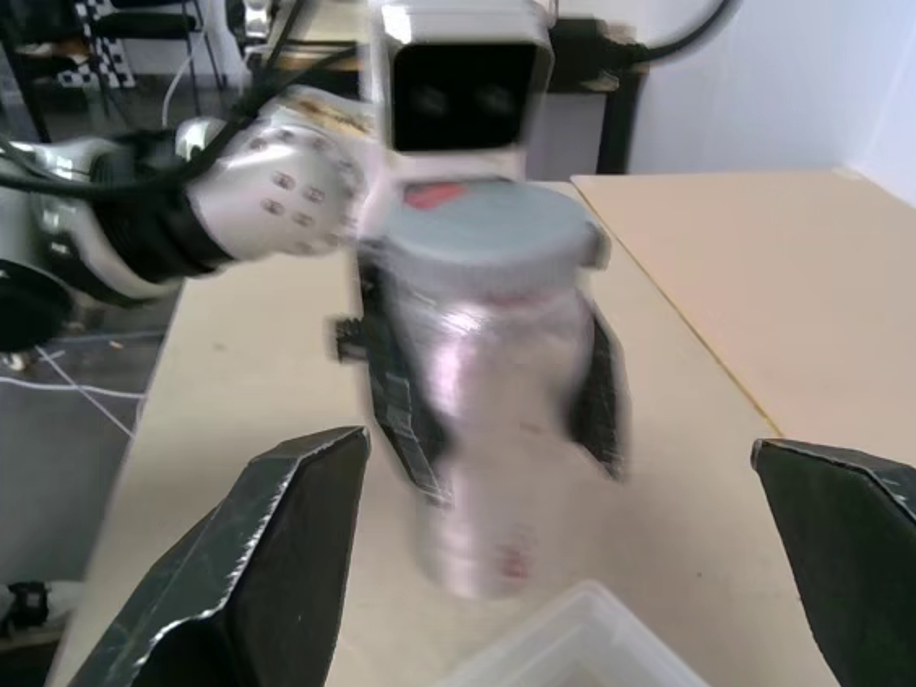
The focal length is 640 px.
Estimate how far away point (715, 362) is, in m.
0.46
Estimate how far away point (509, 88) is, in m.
0.17
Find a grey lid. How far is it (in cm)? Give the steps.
Location: (475, 239)
Endpoints: (384, 239), (603, 239)
Size in the image = 603 - 384 = 219 px
True size ≈ 5.1 cm
Depth = focal length · true size / size in the image = 640 · 5.1 / 219 = 14.9 cm
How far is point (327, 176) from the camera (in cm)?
24.6
